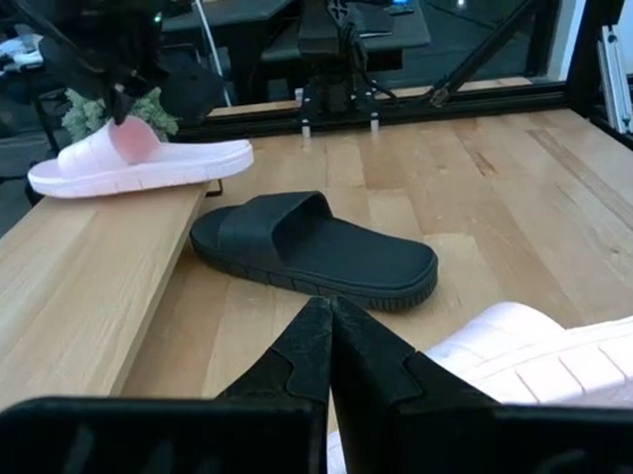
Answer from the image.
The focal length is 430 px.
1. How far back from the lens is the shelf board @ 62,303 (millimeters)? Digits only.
330
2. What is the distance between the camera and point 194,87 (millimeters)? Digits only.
388
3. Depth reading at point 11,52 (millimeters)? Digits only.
1882
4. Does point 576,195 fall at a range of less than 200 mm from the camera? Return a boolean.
false
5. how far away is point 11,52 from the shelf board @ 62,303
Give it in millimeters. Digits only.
2169
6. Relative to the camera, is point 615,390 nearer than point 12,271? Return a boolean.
true
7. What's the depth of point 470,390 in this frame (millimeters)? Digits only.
63
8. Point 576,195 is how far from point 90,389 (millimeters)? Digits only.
498
